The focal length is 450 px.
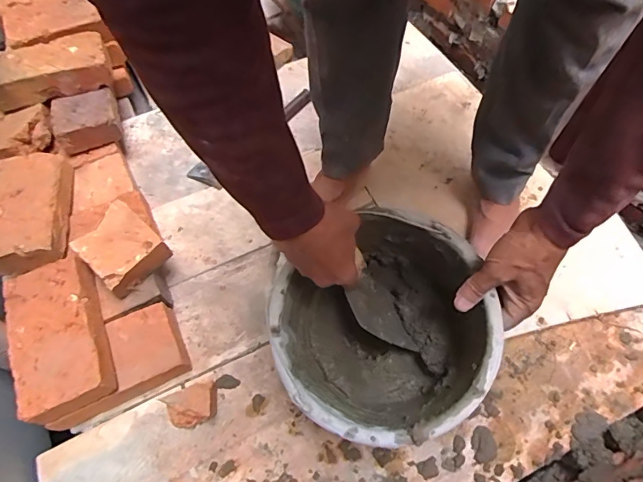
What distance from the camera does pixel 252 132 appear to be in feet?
1.053

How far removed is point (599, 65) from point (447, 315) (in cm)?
32.6

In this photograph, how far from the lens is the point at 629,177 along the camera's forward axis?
319 mm

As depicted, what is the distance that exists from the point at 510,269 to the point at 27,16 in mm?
918

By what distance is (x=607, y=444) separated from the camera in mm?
583

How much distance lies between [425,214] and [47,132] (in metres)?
0.650

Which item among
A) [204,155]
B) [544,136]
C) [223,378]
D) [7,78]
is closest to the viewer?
[204,155]

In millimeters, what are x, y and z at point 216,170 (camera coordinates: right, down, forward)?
(-83, -56, 353)

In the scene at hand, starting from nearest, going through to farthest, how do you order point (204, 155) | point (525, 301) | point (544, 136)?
point (204, 155) < point (525, 301) < point (544, 136)

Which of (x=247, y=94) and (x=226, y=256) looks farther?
(x=226, y=256)

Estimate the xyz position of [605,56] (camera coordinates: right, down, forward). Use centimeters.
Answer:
(29.7, -19.3, 46.2)

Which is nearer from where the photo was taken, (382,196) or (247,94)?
(247,94)

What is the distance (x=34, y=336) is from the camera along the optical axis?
0.564 metres

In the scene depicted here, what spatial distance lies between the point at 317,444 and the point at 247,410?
10.5cm

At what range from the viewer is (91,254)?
611mm

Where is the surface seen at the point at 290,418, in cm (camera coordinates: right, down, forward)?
(-4.2, 23.8, 60.1)

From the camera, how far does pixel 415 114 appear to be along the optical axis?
86.1 centimetres

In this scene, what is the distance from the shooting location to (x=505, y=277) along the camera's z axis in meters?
0.416

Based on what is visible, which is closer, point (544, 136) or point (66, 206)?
point (544, 136)

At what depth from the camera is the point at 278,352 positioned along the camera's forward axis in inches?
19.59

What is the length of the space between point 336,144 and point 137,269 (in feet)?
1.073

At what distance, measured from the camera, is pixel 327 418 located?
462mm

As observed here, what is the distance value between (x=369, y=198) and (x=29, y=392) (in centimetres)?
55.3
